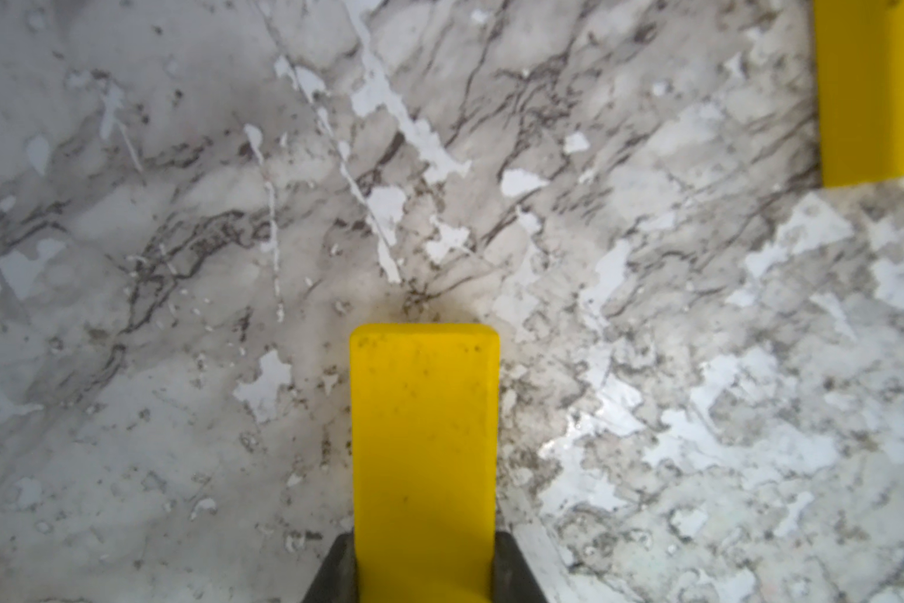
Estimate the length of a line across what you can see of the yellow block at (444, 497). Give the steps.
Real size ~ 2.7 cm
Edges: (354, 497), (494, 497)
Size in the image = 494 - 354 = 140 px
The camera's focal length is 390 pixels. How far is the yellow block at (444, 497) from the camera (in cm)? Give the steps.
Depth = focal length * real size / size in the image = 390 * 2.7 / 140 = 7.5 cm
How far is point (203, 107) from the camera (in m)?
0.08
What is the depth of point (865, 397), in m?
0.09
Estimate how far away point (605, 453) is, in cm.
9.6
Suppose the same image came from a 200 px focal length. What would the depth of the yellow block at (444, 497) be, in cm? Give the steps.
Depth = focal length * real size / size in the image = 200 * 2.7 / 140 = 3.9 cm
